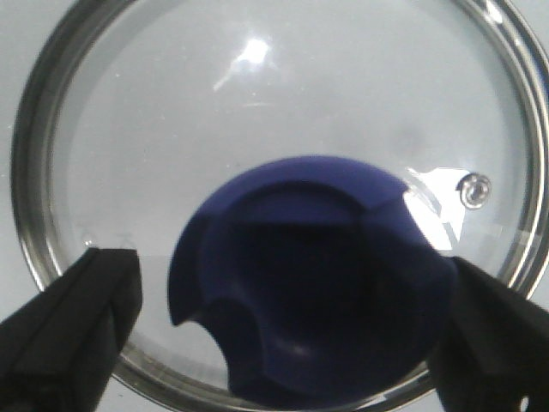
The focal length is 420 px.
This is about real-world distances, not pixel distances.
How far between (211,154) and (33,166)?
0.054 metres

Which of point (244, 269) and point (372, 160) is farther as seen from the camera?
point (372, 160)

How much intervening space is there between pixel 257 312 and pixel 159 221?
61 mm

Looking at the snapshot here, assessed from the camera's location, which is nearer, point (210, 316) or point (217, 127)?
point (210, 316)

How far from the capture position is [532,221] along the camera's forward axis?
0.146 metres

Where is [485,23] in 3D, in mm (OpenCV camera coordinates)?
(62, -48, 125)

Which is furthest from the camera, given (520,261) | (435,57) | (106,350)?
(520,261)

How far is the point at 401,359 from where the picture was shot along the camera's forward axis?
0.095 metres

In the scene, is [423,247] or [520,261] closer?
[423,247]

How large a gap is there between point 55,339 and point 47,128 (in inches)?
3.02

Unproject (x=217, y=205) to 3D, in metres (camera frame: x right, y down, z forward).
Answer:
(-0.011, 0.003, 0.082)

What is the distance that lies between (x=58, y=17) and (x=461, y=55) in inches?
4.64

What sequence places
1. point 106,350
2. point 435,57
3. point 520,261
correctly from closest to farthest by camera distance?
point 106,350, point 435,57, point 520,261

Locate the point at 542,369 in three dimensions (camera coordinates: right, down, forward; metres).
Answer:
(0.045, 0.030, 0.071)

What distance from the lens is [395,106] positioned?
133 mm

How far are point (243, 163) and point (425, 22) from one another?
2.71 inches

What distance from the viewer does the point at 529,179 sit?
0.142 m

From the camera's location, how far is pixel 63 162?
0.440 ft

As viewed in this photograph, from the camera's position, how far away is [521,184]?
0.470 ft

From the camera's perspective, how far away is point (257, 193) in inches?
3.23

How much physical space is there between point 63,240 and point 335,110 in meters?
0.099

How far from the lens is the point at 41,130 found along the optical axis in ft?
0.422

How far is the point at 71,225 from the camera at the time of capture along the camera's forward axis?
0.462ft
